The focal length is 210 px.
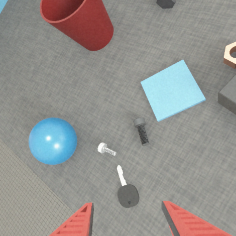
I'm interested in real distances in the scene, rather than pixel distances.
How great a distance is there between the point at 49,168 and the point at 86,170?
6.9cm

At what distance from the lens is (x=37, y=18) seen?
1.445 feet

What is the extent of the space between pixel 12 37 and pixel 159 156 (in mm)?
412

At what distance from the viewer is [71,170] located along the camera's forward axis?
1.033 ft

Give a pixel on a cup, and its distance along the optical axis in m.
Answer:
(81, 23), 0.279 m

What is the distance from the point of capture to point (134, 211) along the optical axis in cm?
26.5

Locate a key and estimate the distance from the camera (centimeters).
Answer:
(126,192), 27.1 centimeters

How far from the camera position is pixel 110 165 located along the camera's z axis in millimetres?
293

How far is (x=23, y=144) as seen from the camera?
367 millimetres

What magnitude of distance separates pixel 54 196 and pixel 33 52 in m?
0.999

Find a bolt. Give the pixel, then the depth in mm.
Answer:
(141, 130), 275 mm

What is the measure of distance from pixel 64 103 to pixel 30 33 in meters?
0.197

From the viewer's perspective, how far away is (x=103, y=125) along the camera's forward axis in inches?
12.30

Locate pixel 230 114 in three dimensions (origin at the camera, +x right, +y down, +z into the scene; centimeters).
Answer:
(12.8, -0.4, 25.0)

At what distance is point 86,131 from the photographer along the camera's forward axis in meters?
0.322

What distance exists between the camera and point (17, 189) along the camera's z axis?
1.325 m

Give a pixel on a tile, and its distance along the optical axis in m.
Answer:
[172, 91], 0.279 m

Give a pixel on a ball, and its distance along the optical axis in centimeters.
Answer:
[53,141], 26.8 centimeters

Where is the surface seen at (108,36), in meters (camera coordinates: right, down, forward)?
(-0.016, -0.129, 0.335)
